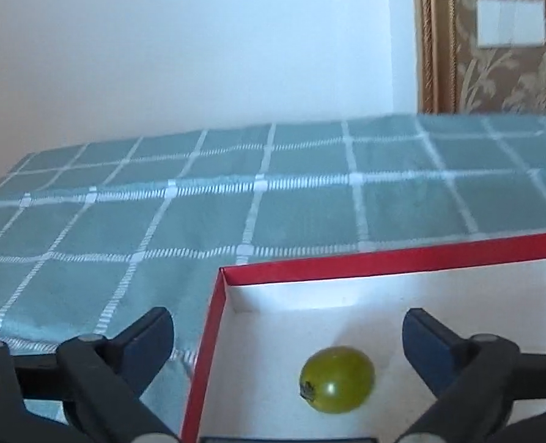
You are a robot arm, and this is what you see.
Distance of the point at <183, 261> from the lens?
~33.7 centimetres
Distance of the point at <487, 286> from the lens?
~26.2 centimetres
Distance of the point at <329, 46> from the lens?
~75.9 centimetres
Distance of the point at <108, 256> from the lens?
~35.3 centimetres
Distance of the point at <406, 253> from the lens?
~26.4 centimetres
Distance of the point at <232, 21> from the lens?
~71.1 centimetres
